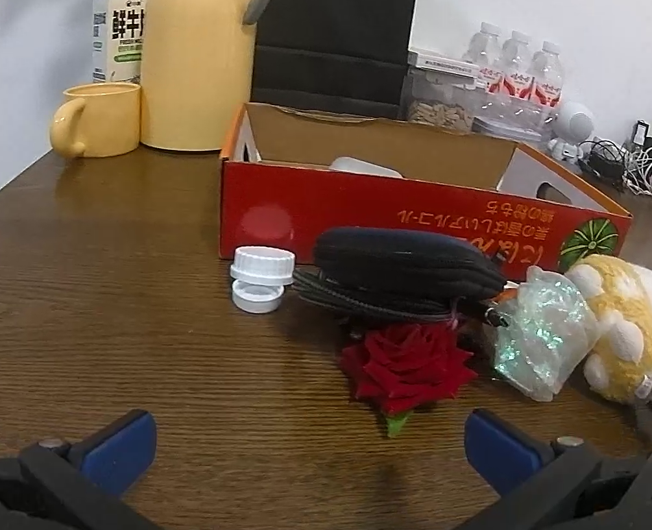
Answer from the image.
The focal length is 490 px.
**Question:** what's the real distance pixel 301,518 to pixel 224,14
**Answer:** 51.0 centimetres

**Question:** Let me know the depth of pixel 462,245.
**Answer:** 21.9 centimetres

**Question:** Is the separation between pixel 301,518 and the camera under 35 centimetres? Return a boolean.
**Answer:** true

